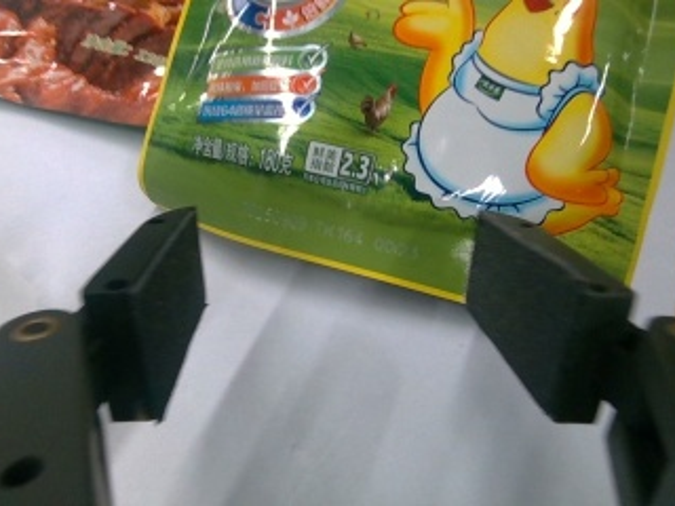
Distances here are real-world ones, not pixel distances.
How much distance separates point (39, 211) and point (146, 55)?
77 mm

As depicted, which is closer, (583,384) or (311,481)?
(583,384)

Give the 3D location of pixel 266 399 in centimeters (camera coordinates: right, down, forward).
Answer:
(-1.9, 4.0, 12.3)

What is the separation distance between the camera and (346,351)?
131mm

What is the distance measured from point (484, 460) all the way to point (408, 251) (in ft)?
0.18

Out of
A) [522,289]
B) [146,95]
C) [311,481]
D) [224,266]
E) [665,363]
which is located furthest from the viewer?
[146,95]

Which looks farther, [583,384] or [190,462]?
[190,462]

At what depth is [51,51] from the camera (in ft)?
0.61

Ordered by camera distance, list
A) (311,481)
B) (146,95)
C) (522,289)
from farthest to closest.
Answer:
(146,95) → (311,481) → (522,289)

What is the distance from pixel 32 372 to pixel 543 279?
0.262ft

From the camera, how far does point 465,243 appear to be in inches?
4.98

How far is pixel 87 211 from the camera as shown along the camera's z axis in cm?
15.4

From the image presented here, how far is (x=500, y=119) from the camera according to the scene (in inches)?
5.05

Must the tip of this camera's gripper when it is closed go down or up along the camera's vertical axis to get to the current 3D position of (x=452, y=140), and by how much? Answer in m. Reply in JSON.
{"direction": "up", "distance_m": 0.033}

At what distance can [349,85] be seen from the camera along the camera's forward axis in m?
0.13

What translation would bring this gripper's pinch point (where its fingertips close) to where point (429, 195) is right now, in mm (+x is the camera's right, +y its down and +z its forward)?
(23, -18, 16)

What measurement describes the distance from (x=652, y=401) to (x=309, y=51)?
0.12 metres

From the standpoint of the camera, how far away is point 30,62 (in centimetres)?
18.5

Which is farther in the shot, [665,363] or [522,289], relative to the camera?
[522,289]

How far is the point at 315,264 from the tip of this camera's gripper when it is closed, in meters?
0.04

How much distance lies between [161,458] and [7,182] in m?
0.12

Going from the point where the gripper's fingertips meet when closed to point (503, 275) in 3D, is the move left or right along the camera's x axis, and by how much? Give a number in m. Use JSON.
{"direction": "right", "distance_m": 0.031}

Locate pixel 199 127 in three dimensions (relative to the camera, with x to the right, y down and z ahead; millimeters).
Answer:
(-41, -38, 135)

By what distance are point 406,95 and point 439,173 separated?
0.078 feet

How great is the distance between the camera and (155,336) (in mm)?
76

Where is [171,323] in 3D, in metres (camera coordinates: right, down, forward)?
(-0.031, 0.013, 0.084)

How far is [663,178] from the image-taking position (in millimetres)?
164
